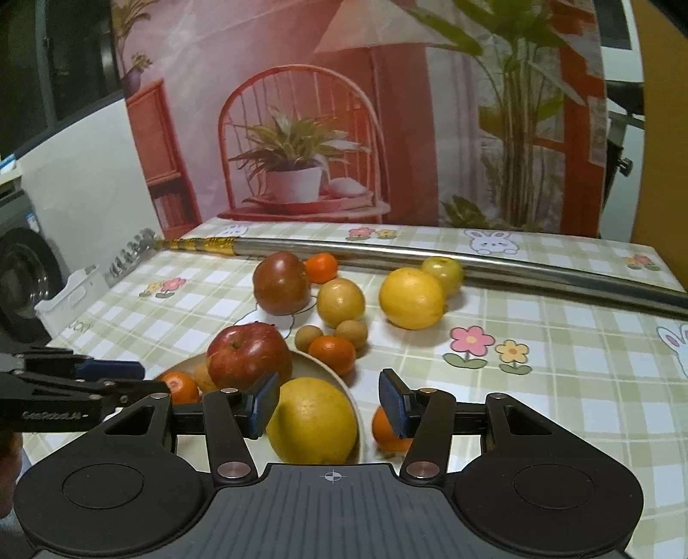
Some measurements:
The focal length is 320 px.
<question>Which is the more distant of the surface at x=560, y=309 and the surface at x=164, y=326? Answer in JSON.</question>
<answer>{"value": "surface at x=164, y=326"}</answer>
<question>Which is further into the scene, the surface at x=177, y=372 or the surface at x=514, y=247? Answer in JSON.</question>
<answer>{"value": "surface at x=514, y=247"}</answer>
<question>What's the z-distance of the surface at x=473, y=111 from the camera in millimetres? Answer in JSON.</question>
<answer>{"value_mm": 508}</answer>
<question>Could you figure out which of the surface at x=90, y=317 and the surface at x=153, y=258 is farther away? Answer in JSON.</question>
<answer>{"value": "surface at x=153, y=258"}</answer>
<question>Straight-line distance, the surface at x=90, y=317 to the surface at x=514, y=247 in millimetres? Answer in JSON.</question>
<answer>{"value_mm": 654}</answer>
